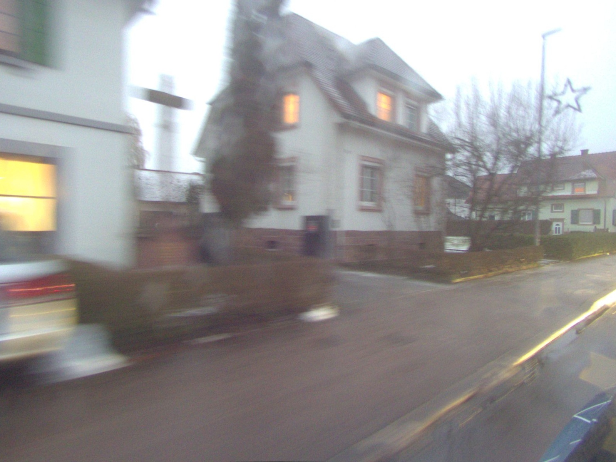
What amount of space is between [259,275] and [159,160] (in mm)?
3396

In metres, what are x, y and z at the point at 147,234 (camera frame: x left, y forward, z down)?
(2.91, 6.71, 0.06)

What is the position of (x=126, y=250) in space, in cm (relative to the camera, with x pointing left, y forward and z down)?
(386, 785, 39)

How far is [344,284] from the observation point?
8.57 m

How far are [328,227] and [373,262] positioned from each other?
77.4 inches

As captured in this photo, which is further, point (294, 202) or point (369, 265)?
point (294, 202)

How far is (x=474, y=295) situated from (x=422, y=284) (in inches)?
46.6

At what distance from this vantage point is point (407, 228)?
51.0 feet

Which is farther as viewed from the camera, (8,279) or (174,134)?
(174,134)

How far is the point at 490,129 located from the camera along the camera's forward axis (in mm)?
13105

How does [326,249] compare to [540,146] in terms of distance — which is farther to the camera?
[540,146]

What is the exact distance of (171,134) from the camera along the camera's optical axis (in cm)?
700

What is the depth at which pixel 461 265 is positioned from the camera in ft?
33.8

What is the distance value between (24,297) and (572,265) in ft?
56.5

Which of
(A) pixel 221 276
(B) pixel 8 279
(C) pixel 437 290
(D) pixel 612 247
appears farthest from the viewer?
(D) pixel 612 247

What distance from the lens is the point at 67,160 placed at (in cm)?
699

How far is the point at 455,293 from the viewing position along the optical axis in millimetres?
8189

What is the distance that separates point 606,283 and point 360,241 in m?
6.57

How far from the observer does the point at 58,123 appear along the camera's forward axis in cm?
688

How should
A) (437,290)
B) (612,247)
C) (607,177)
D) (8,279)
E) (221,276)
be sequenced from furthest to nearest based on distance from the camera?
(607,177)
(612,247)
(437,290)
(221,276)
(8,279)

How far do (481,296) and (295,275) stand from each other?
4.43 m

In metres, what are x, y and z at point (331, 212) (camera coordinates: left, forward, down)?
(-0.73, 12.32, -0.56)

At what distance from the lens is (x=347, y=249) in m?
12.9
